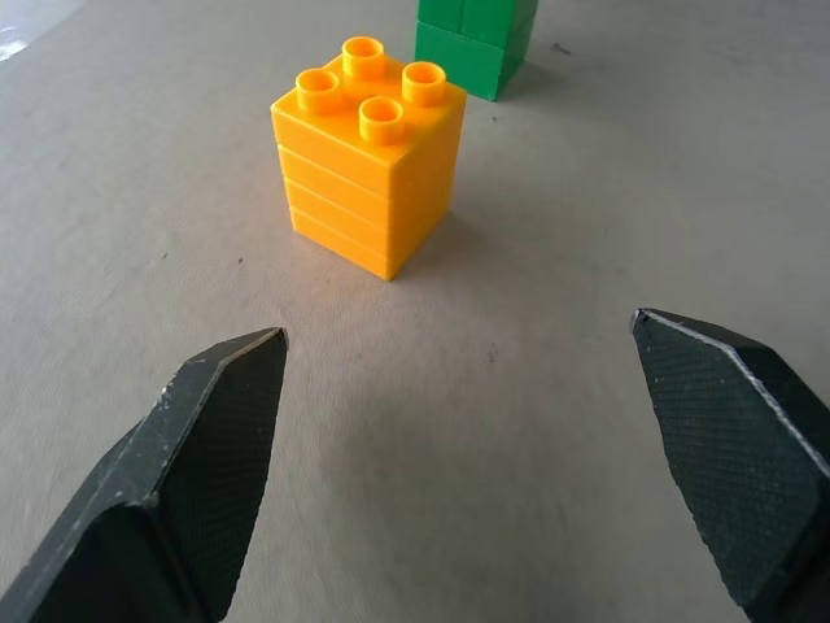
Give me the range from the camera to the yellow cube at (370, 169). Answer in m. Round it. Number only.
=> 0.11
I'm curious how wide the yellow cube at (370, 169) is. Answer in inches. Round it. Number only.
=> 2
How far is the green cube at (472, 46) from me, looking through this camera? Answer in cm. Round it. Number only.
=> 17
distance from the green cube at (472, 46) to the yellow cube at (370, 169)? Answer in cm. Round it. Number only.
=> 8
